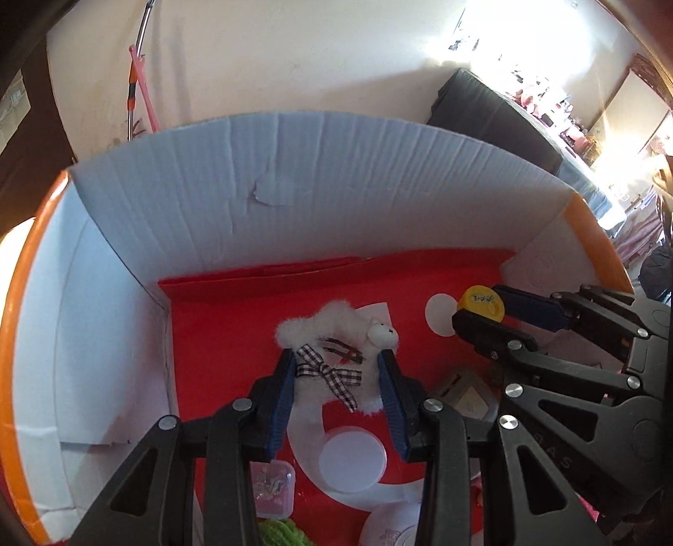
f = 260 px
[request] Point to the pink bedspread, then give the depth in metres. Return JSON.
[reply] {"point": null, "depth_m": null}
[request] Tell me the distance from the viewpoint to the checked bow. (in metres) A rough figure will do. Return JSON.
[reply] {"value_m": 0.13}
